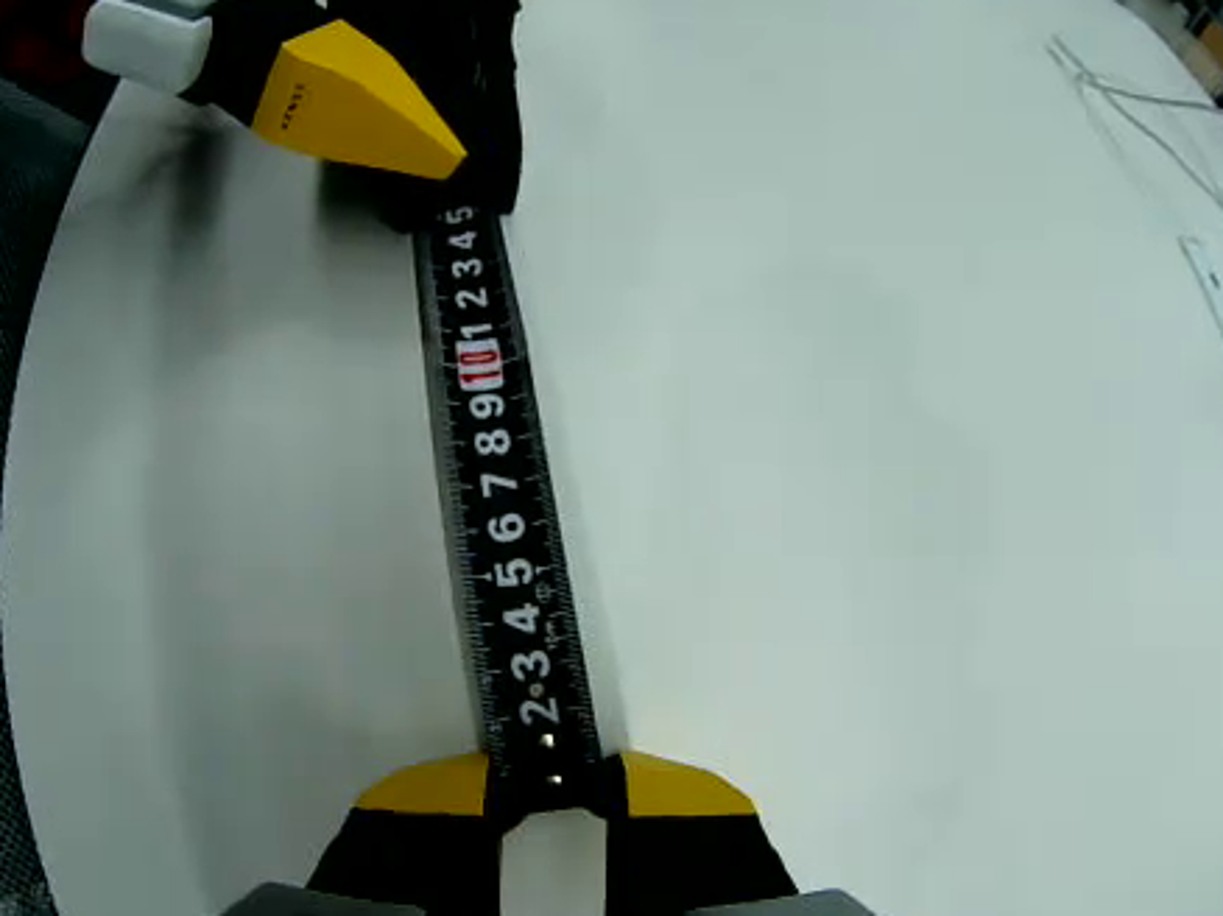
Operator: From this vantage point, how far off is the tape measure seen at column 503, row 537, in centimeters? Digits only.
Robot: 12
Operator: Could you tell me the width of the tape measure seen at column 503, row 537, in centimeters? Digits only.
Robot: 2
